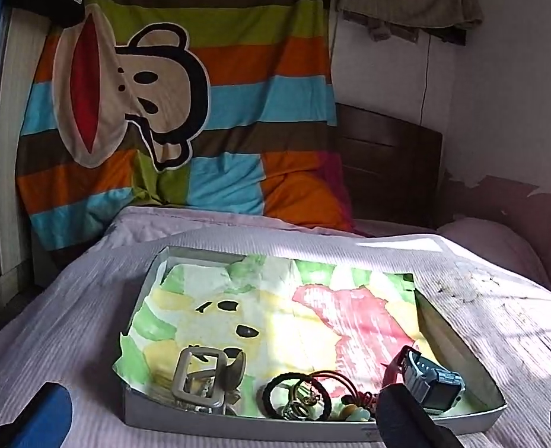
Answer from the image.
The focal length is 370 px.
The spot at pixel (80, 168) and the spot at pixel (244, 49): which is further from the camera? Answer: spot at pixel (244, 49)
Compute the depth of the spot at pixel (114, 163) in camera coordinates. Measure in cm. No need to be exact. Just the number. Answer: 117
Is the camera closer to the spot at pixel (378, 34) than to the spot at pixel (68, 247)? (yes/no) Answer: No
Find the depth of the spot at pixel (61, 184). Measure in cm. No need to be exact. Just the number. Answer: 113
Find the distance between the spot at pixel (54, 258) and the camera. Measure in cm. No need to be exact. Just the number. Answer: 119
